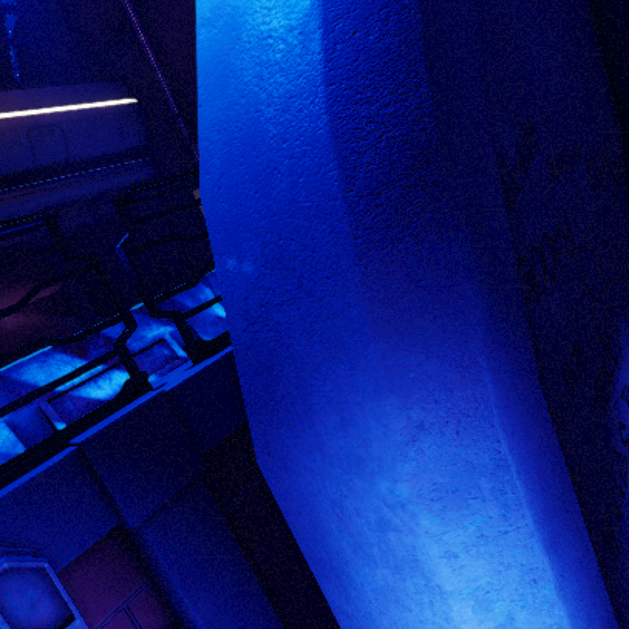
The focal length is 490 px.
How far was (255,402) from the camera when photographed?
2551mm

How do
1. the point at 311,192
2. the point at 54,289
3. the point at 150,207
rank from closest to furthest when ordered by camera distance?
the point at 311,192 < the point at 54,289 < the point at 150,207

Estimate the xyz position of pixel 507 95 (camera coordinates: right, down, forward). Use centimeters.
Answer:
(138, -155, 376)

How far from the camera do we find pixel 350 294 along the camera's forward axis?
2.08 m

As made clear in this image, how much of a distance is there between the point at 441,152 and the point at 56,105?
8.40m

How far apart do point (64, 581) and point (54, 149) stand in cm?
765

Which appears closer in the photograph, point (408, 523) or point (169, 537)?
point (408, 523)

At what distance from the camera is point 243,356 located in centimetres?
258

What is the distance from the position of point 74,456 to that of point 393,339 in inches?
72.6

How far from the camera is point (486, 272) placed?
2.16 metres

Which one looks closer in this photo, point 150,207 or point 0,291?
point 0,291

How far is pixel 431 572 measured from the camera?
2.12 m

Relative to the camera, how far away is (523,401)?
7.30 feet

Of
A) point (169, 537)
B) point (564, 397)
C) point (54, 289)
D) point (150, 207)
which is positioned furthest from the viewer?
point (150, 207)

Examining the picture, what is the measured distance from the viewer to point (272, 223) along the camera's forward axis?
2.34 m

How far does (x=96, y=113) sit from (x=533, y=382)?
29.4 feet

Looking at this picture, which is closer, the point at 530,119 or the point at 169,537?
the point at 169,537

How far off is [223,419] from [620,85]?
6768mm

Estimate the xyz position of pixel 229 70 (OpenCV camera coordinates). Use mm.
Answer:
(-433, -1213, 2617)

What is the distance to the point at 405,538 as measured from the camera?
2132mm

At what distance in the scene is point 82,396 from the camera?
3.56 meters

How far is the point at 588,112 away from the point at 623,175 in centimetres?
140

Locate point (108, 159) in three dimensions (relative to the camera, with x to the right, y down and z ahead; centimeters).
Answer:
(-382, -281, 939)
